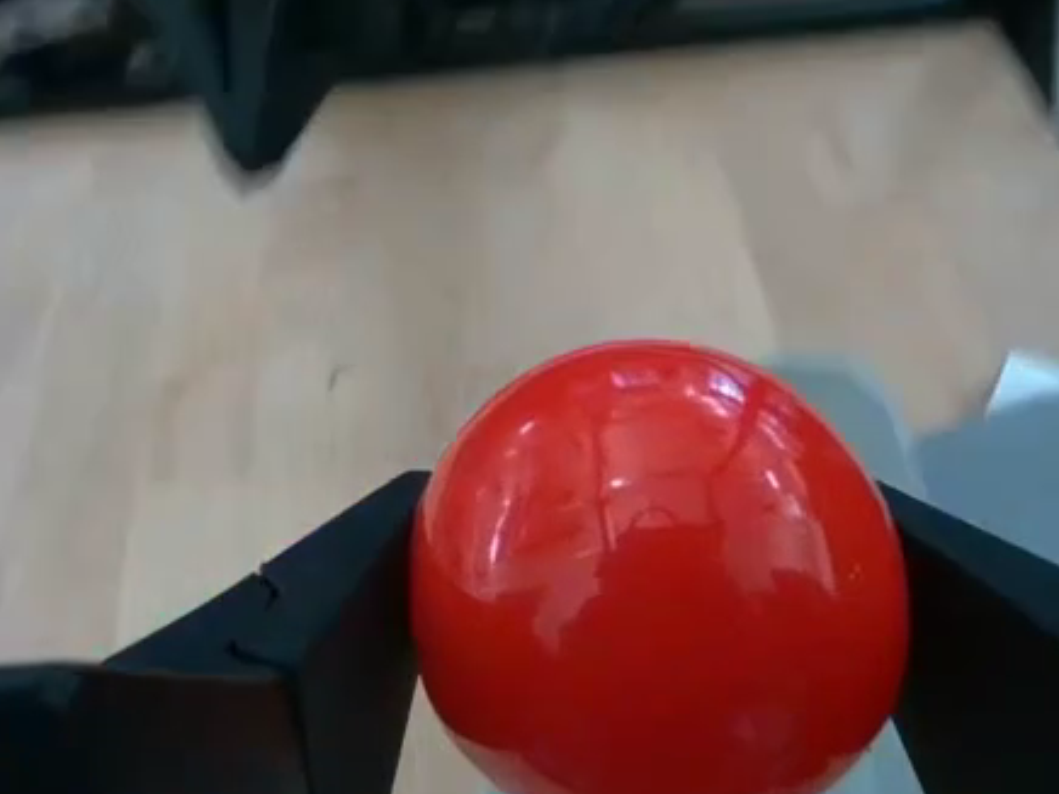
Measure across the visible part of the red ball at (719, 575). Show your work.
Real span ≈ 4.9 cm
Endpoints: (414, 575), (902, 575)
Span in pixels = 902 − 414 = 488 px
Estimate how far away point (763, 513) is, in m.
0.071
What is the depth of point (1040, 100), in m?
0.412
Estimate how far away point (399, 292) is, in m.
0.360
